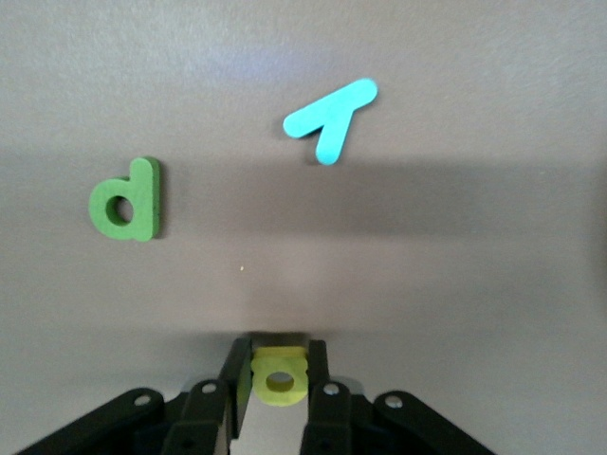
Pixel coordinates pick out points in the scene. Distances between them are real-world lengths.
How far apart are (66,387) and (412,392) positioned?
161mm

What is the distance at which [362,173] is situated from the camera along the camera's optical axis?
14.4cm

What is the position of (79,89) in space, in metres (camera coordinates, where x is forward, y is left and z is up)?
(0.133, 0.083, 0.051)

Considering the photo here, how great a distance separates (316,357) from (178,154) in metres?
0.09

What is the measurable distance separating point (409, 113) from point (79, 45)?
0.12 metres

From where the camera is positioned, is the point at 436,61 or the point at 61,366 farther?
the point at 61,366

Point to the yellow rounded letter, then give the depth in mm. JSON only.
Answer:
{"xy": [280, 376], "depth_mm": 164}

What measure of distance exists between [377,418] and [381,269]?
0.205 feet

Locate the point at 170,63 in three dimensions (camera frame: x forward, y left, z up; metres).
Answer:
(0.131, 0.049, 0.059)

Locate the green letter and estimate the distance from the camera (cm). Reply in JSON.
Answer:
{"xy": [126, 201], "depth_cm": 14.5}

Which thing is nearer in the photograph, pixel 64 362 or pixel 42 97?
pixel 42 97

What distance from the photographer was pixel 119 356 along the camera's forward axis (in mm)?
165

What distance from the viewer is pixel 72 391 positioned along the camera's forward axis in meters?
0.17

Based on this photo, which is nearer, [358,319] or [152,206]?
[152,206]

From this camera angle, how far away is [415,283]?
157 mm

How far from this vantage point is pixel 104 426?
0.326 ft

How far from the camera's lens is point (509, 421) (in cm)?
17.9

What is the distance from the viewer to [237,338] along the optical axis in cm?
15.6

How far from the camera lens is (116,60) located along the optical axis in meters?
0.13
